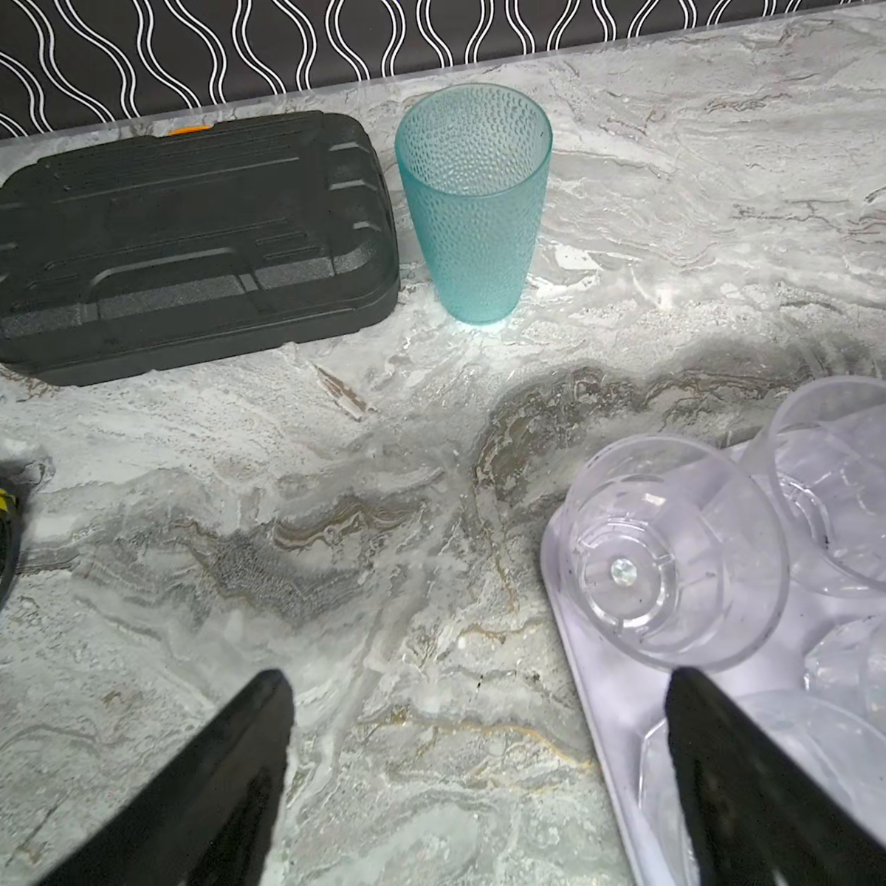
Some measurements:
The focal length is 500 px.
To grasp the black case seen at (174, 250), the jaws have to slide left.
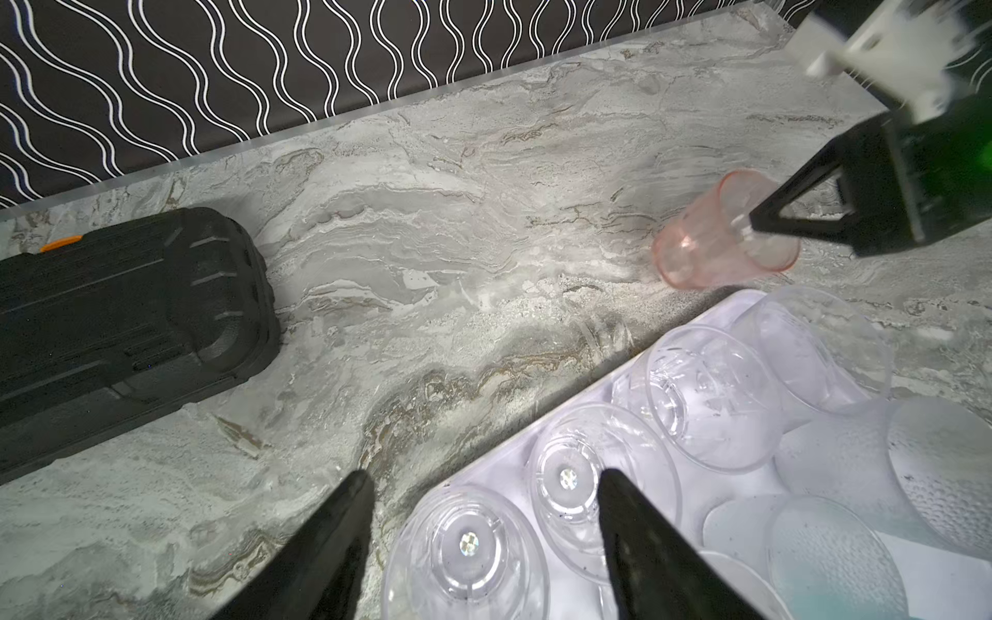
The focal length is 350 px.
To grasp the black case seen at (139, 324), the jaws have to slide left.
